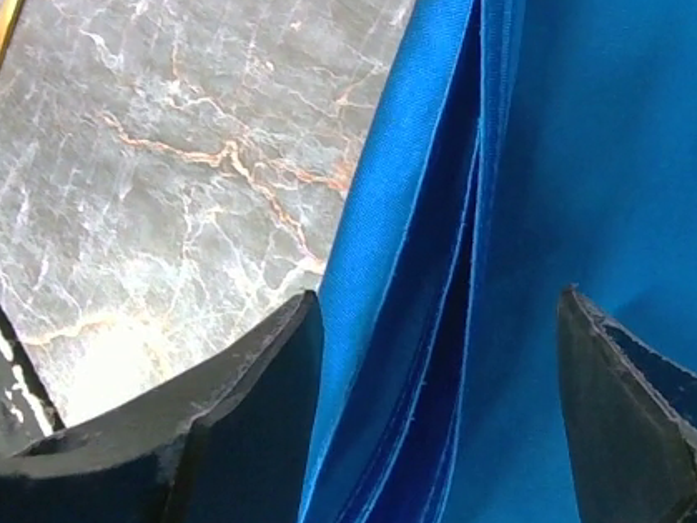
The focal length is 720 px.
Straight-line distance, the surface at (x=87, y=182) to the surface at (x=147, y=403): 7.5 inches.
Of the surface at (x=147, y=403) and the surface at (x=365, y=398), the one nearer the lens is the surface at (x=147, y=403).
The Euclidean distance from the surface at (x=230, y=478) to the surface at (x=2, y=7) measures 10.7 inches.
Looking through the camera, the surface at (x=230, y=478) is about 3.5 inches away.
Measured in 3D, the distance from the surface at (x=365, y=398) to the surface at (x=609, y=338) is 3.2 inches.
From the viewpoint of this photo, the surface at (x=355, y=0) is 8.4 inches away.
